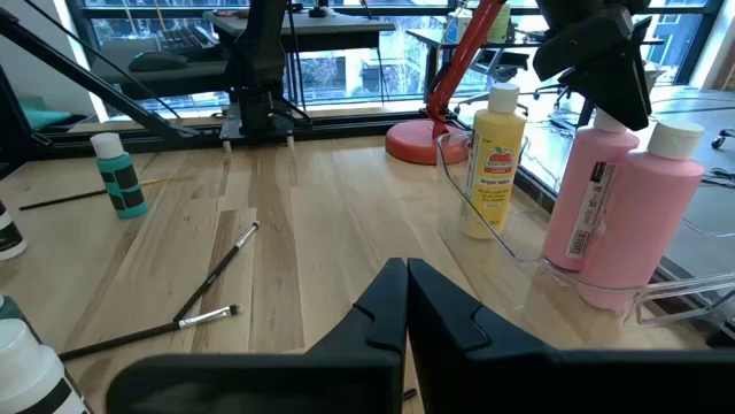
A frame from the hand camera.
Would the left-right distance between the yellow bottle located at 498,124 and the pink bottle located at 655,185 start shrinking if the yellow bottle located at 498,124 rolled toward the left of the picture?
No
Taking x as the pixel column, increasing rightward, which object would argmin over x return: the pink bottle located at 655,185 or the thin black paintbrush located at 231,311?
The thin black paintbrush
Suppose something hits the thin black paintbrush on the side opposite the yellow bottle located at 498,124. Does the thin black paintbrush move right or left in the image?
Right
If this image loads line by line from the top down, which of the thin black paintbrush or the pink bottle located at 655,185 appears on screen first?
The pink bottle
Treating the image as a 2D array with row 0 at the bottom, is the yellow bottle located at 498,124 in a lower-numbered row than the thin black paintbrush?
No
